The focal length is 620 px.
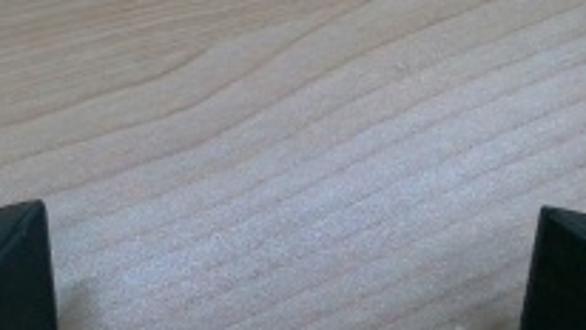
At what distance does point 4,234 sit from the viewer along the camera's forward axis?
74 millimetres

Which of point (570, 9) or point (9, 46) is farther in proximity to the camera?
point (570, 9)

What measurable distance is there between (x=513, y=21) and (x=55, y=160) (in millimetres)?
105

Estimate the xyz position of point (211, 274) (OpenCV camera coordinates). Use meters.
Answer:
(-0.015, 0.020, 0.109)

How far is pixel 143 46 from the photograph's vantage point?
132 millimetres

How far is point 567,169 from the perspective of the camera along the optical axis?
0.13m

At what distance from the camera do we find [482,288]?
11.3 centimetres

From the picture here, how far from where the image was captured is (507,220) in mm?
121

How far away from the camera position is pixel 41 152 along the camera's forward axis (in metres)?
0.12

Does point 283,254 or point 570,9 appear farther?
point 570,9

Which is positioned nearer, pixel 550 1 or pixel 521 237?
pixel 521 237

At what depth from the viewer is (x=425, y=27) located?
0.14m

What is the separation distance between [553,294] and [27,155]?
0.311 feet

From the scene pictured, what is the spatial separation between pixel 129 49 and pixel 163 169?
0.03 meters

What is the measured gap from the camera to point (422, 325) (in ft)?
0.36

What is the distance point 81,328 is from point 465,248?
0.232ft

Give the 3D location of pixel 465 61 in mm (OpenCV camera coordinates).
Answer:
(36, -22, 139)

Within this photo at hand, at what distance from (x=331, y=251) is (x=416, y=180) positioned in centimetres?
2.3

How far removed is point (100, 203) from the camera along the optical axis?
113 mm

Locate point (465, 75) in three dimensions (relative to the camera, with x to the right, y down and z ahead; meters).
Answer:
(0.036, -0.019, 0.137)

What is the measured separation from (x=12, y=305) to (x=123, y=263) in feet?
0.12
